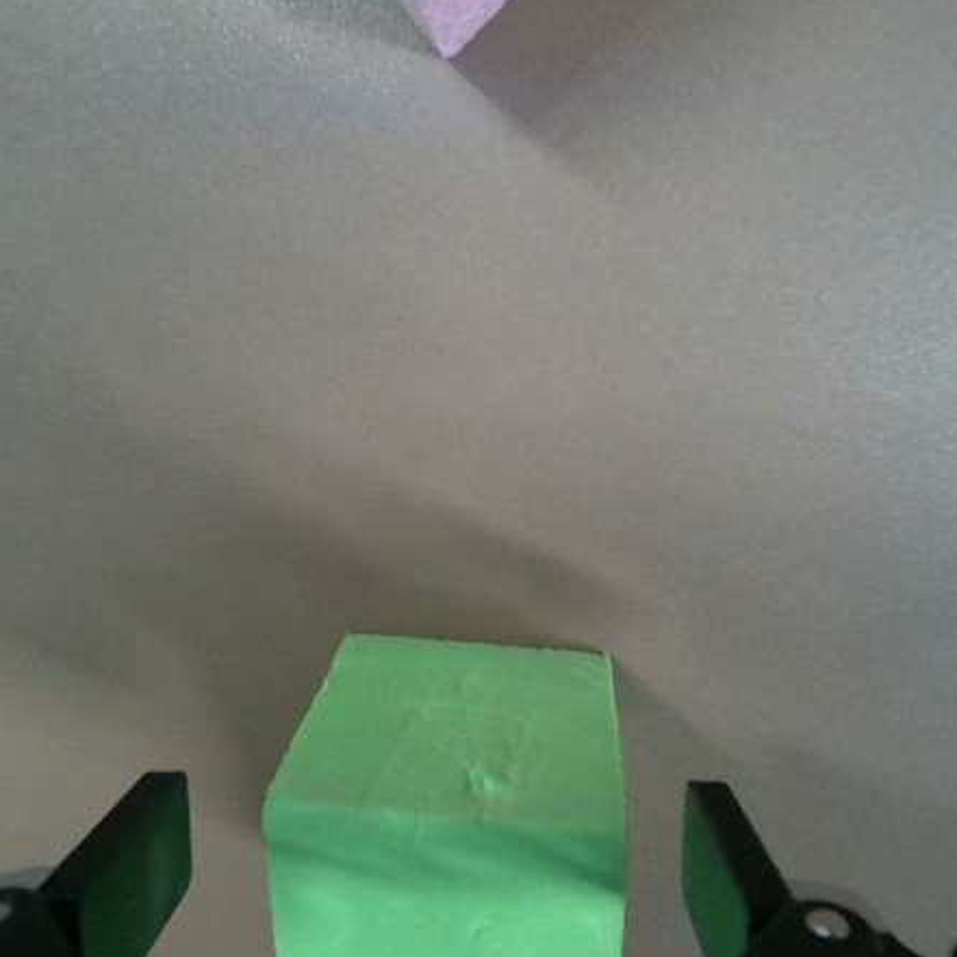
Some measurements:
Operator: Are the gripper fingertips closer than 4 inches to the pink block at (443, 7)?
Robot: No
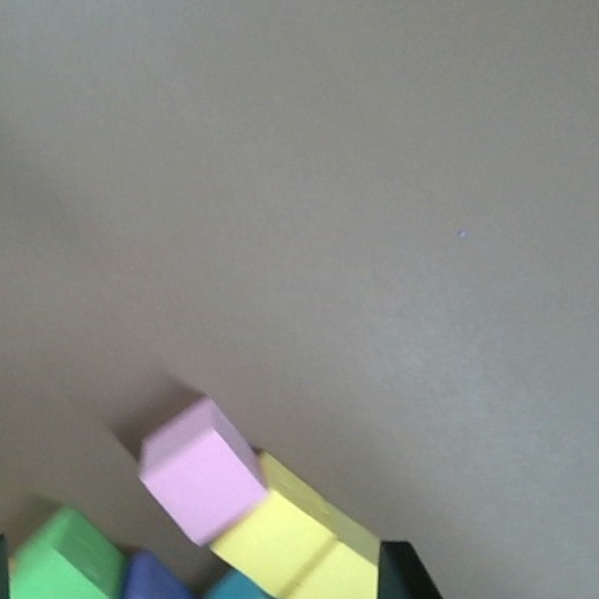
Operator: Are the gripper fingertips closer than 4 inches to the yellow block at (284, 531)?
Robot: No
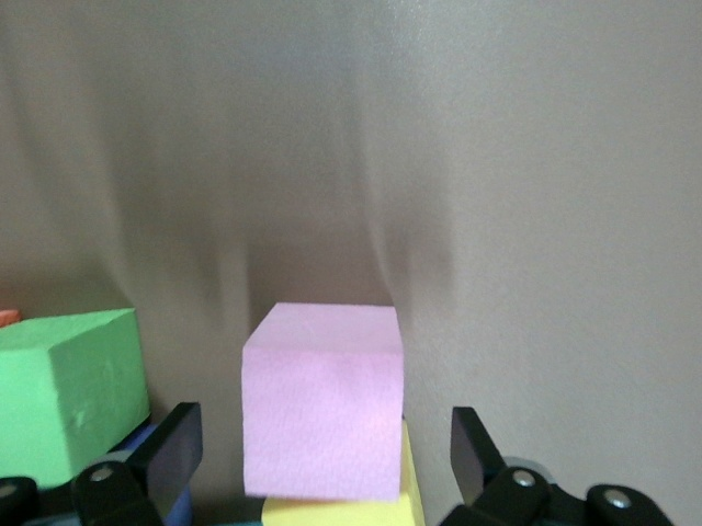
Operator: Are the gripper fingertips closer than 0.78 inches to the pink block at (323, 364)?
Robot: No
